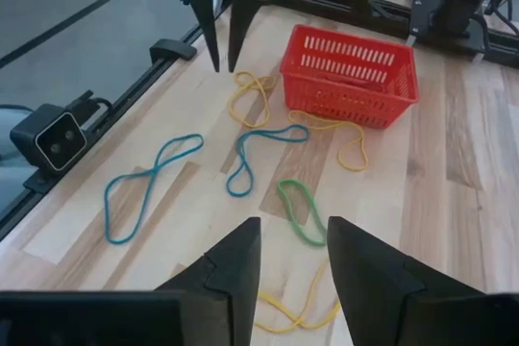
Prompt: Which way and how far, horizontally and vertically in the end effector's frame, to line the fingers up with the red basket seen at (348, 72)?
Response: 0.102 metres right, then 0.037 metres up.

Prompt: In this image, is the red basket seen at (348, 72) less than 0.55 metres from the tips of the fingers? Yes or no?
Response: Yes.

